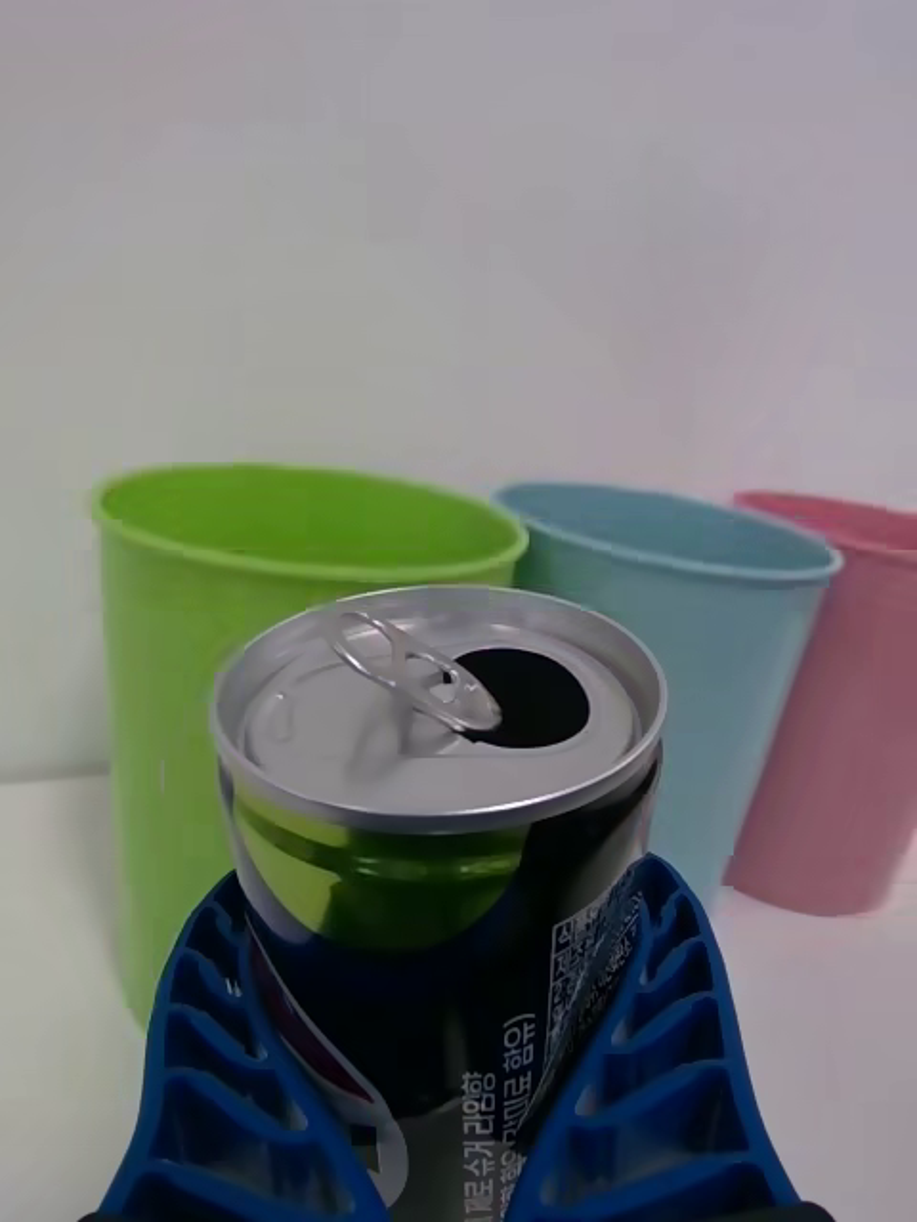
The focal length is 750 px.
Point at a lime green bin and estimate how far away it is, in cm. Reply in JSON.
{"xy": [182, 575], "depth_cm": 21.9}
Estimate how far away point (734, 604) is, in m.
0.29
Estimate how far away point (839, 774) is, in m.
0.41
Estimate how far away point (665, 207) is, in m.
0.49
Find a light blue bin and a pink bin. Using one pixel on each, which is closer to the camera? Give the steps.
Light blue bin: at (730, 617), depth ~ 29.1 cm
Pink bin: at (835, 804), depth ~ 41.5 cm
Depths: 29.1 < 41.5
Closer to the camera: light blue bin
